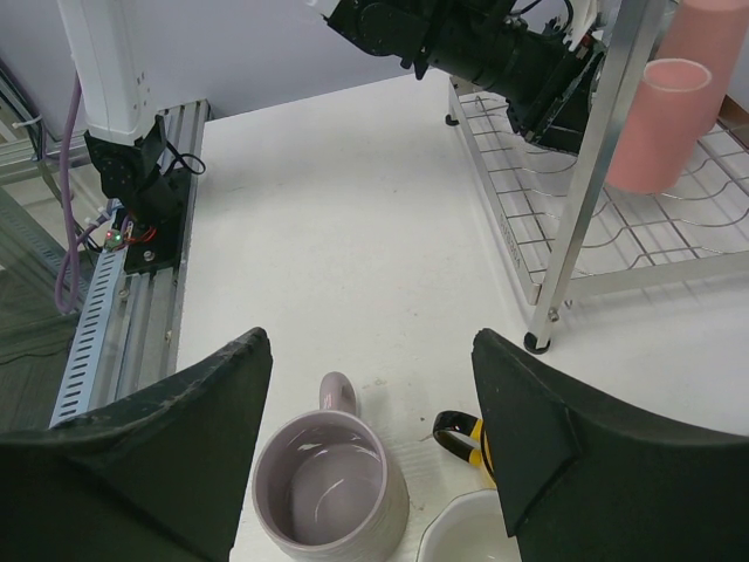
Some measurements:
Prompt: If the yellow mug at column 451, row 424 slid straight toward the gripper, which way would it move across this image, left or right?
Response: Left.

Prompt: Counting the yellow mug at column 451, row 424 and the lilac ceramic mug at column 329, row 486, how many lie further right in the image than the lilac ceramic mug at column 329, row 486: none or one?
Response: One.

